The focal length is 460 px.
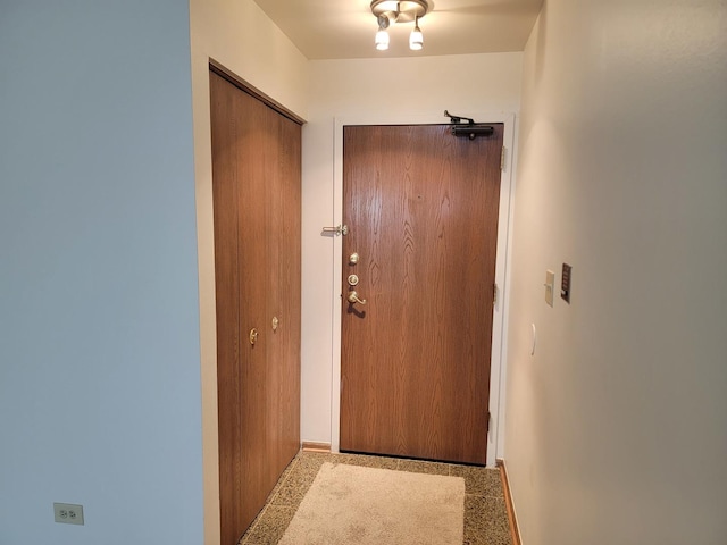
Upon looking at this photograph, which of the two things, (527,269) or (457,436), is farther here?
(457,436)

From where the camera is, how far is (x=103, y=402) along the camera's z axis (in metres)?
1.65

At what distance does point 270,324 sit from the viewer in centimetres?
230

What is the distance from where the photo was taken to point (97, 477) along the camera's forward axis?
1.69m

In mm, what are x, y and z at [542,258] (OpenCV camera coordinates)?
(675, -54, 1739)

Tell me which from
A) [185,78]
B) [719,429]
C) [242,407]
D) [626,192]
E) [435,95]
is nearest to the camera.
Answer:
[719,429]

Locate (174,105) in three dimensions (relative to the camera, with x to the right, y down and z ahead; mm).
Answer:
(-610, -541, 1486)

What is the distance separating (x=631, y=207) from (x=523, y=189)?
147 centimetres

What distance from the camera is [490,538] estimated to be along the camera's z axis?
2.11 m

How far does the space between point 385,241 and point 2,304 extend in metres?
1.78

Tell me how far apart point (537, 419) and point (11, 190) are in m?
2.06

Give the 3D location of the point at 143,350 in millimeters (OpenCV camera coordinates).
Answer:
(-768, 272, 1610)

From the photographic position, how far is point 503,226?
2.56 m

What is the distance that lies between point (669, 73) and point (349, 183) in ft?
6.72

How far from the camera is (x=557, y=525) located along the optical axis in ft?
4.47

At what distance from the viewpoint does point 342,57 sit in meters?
2.60

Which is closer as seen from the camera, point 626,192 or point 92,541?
point 626,192

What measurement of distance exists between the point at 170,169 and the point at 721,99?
144 centimetres

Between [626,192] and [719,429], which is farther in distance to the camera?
[626,192]

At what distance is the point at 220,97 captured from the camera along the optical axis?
1.72 m

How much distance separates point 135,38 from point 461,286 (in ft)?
6.32

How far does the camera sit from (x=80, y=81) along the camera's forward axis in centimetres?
154

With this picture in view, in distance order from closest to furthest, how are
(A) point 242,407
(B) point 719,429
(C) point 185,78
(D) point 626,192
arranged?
(B) point 719,429, (D) point 626,192, (C) point 185,78, (A) point 242,407
